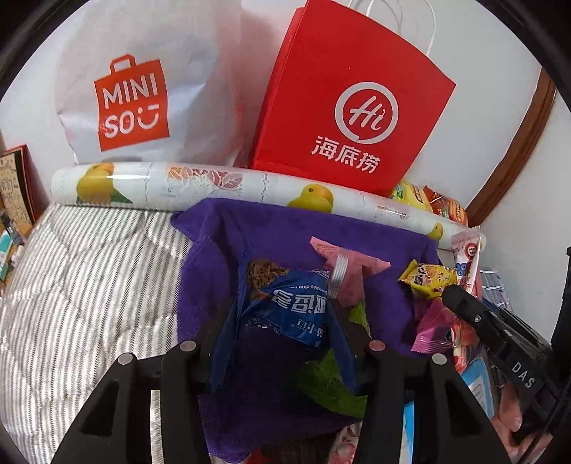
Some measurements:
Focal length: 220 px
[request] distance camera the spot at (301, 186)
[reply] 22.8 centimetres
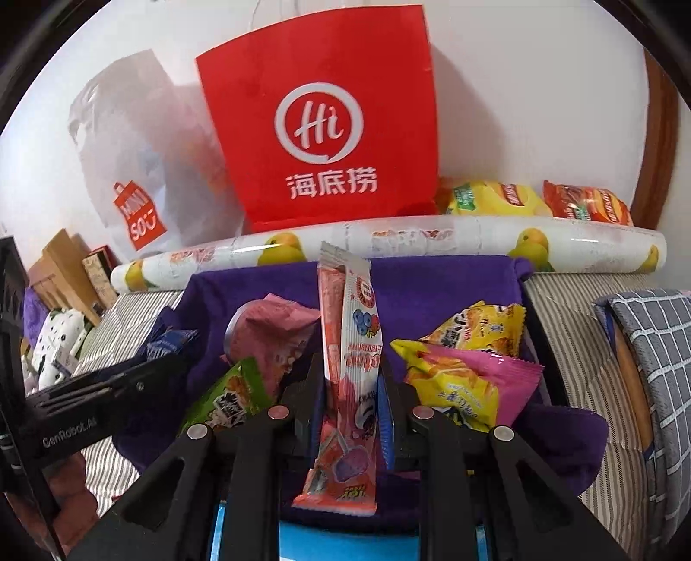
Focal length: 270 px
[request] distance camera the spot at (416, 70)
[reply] 16.3 centimetres
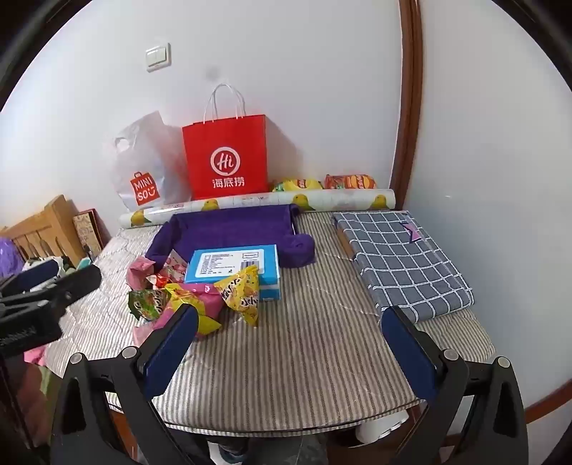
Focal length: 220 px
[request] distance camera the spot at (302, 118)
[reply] 60.5 centimetres
